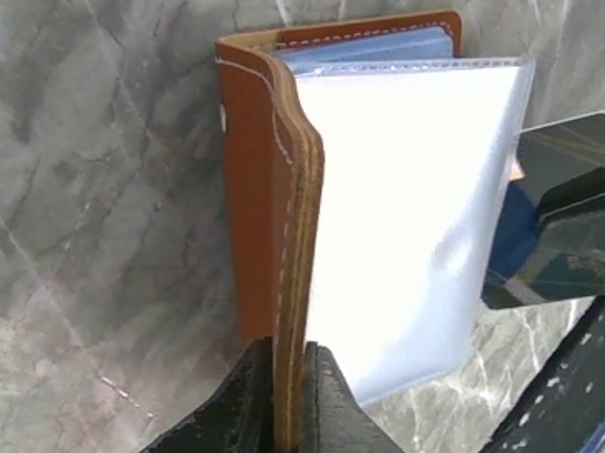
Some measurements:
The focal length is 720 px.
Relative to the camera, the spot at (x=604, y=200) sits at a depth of 17 centimeters.
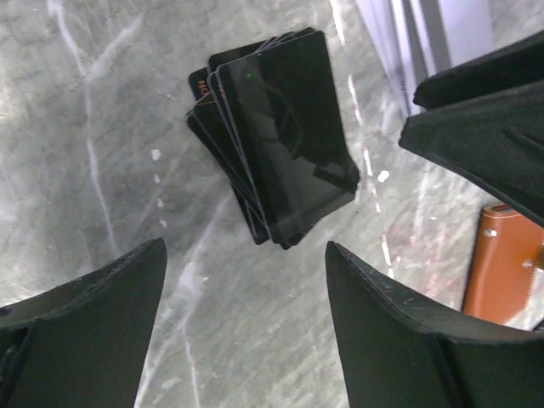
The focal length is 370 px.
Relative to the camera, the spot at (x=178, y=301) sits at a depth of 17 centimeters.
